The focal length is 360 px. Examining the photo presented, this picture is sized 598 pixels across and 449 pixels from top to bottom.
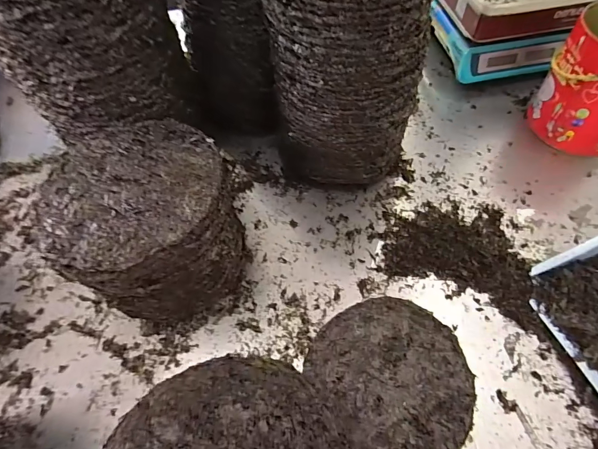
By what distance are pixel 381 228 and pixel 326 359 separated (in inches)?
8.27

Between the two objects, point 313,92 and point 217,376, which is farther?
point 313,92

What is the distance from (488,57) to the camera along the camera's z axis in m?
0.621

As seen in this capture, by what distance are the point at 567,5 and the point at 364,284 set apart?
56.7 cm

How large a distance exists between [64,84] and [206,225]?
23.0 cm

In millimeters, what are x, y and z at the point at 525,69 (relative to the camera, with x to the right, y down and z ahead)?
(450, -308, 658)

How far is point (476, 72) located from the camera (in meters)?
0.643

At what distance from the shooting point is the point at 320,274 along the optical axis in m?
0.518

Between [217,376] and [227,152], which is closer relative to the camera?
[217,376]

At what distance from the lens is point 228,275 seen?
49.9 cm

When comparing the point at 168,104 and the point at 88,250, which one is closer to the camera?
the point at 88,250

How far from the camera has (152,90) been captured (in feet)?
1.551

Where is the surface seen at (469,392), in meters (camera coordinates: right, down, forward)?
(0.201, 0.197, 0.409)

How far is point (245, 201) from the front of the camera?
593 millimetres

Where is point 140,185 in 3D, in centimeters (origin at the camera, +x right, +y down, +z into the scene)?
(-17.1, -4.4, 41.1)

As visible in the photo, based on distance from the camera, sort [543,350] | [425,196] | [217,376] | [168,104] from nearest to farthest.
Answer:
[217,376] < [543,350] < [168,104] < [425,196]

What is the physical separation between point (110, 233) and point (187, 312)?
155mm

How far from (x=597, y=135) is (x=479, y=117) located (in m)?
0.188

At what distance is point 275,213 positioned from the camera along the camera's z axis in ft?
1.902

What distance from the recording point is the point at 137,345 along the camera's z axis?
493mm

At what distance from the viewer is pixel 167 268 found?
1.328ft

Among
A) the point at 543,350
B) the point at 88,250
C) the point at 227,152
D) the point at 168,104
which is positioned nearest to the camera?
the point at 88,250

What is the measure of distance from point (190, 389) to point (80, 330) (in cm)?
27.3
